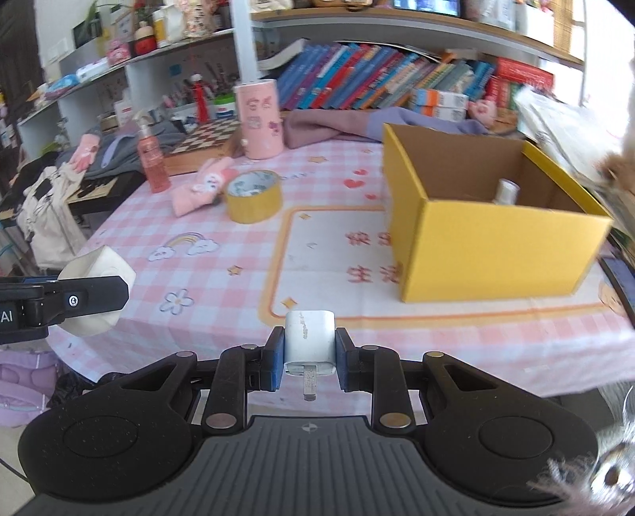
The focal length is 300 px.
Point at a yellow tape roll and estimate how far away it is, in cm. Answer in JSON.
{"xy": [254, 197], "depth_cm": 38.6}
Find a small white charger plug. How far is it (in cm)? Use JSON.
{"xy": [310, 344], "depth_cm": 12.7}
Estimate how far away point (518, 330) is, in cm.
24.3
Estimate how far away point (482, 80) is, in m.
0.592
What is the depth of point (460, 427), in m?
0.051
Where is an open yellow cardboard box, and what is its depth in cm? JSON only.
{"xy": [491, 241], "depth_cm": 22.2}
